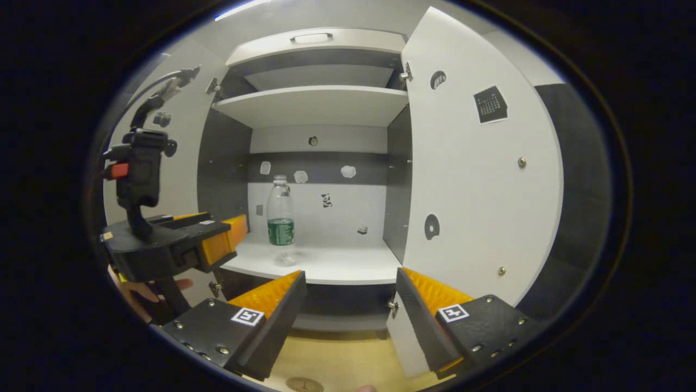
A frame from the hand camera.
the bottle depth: 35.5 cm
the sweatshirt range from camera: no sweatshirt visible
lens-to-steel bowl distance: can't see any steel bowl
